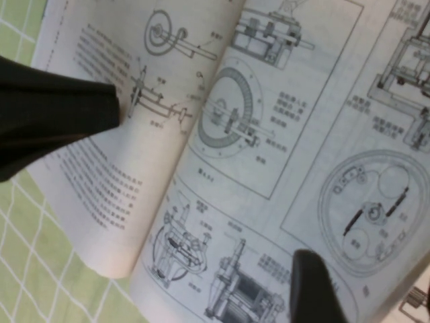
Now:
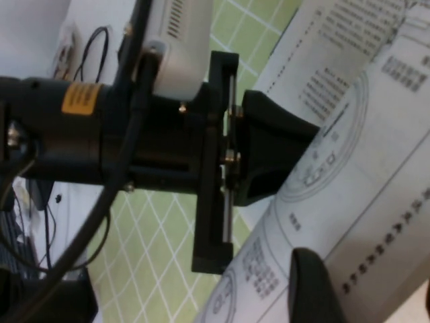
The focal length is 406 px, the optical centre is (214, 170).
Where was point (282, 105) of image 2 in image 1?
[63, 71]
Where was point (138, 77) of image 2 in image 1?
out of view
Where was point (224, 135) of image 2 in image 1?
out of view
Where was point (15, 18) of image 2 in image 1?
out of view
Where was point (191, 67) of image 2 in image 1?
out of view
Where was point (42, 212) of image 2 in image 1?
out of view
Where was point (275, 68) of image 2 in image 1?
[50, 35]
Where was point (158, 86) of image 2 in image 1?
out of view
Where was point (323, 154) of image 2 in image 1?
moved
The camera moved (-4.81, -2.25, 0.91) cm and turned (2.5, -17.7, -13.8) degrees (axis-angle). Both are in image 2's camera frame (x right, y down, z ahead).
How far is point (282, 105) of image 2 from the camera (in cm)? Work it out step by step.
Match in image 1: (63, 71)
Lens distortion: small
With the camera's turn undone = (63, 71) rotated by (-2.5, 17.7, 13.8) degrees = (218, 78)
Shift in x = 218 - 282 = -64 px
Pixels from centre = 218 - 214 = 4 px
Depth = (focal length * move right - pixels from centre * move ahead) / shift = (406 * (-4.81) - 4 * 0.91) / (-64) = (-1952.86 - 3.64) / (-64) = -1956.5 / (-64) = 30.6 cm
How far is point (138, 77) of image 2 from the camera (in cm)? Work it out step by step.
Match in image 1: out of view, so can't triangulate
Estimated depth ≈ 14.8 cm
